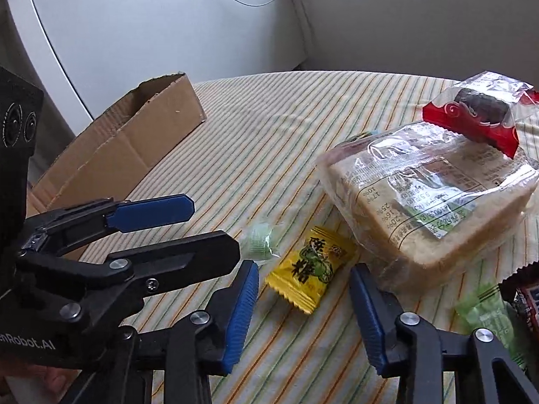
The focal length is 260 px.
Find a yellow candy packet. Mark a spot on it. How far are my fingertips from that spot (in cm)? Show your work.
Where the fingertips would meet: pixel (303, 274), depth ~ 12.9 cm
Yellow candy packet: pixel (303, 277), depth ~ 12.0 cm
Forward = object depth - fingertip depth = 12.0 - 12.9 = -0.9 cm
Right of the fingertips ~ 0.0 cm
Down from the fingertips ~ -0.1 cm
Distance = sqrt(forward**2 + right**2 + down**2) = sqrt((-0.9)**2 + 0.0**2 + (-0.1)**2) = 0.9 cm
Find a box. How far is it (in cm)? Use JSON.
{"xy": [107, 160], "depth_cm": 19.8}
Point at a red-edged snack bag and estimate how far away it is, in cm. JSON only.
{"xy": [482, 107], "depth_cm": 9.7}
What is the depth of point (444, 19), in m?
0.438
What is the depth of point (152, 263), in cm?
8.1
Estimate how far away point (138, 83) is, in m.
0.348
